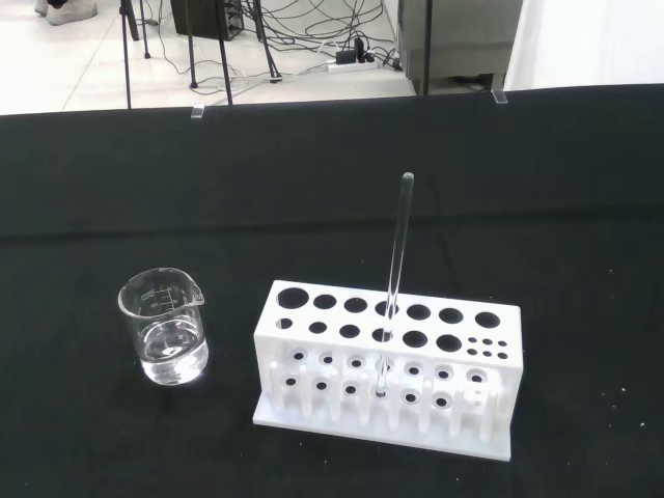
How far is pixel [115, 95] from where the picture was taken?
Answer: The distance between the lens and pixel [115, 95] is 2736 mm.
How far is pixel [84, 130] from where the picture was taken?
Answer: The distance between the lens and pixel [84, 130] is 1005 mm.
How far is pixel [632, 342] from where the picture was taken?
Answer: The distance between the lens and pixel [632, 342] is 647 mm.
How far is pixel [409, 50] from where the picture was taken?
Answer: The distance between the lens and pixel [409, 50] is 2605 mm.
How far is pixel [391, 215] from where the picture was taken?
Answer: The distance between the lens and pixel [391, 215] is 818 mm.
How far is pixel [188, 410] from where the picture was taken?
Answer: The distance between the lens and pixel [188, 410] is 597 mm.
